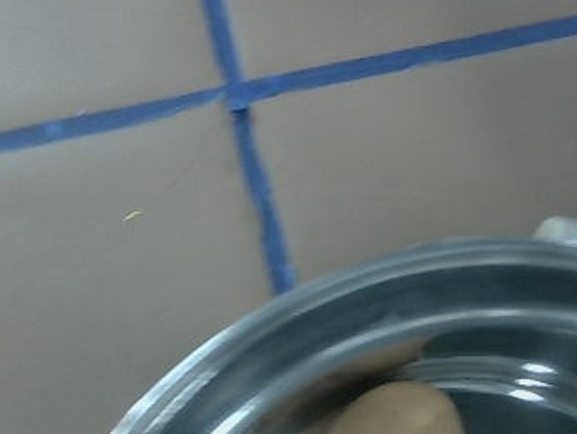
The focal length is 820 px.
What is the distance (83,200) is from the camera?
350mm

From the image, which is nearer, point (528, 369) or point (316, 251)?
point (528, 369)

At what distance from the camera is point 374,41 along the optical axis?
1.224ft

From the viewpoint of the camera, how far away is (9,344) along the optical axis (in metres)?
0.330

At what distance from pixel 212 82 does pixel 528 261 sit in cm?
20.1

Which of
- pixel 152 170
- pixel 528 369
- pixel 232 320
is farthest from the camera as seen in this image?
pixel 152 170

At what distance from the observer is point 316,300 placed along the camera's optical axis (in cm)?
20.8

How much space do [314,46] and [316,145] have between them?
48mm

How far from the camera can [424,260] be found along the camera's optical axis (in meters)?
0.204

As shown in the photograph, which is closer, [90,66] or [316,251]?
[316,251]

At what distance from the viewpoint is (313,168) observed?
13.91 inches

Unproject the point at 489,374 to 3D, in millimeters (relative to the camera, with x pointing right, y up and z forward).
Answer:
(61, -48, 243)

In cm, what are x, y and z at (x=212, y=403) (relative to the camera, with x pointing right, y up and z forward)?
(-1.9, -4.7, 20.6)

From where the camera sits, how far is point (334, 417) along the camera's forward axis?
0.250 metres

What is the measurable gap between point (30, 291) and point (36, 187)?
45 mm

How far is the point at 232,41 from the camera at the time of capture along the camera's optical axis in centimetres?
37.4

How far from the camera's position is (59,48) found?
373 mm

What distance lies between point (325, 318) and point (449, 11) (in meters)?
0.215

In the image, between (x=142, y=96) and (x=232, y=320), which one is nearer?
(x=232, y=320)

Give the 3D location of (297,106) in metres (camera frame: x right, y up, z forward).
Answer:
(0.004, 0.048, 0.363)

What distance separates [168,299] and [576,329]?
0.175 meters

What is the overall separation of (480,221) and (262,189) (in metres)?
0.094

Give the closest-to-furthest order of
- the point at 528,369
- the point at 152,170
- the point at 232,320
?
the point at 528,369 < the point at 232,320 < the point at 152,170
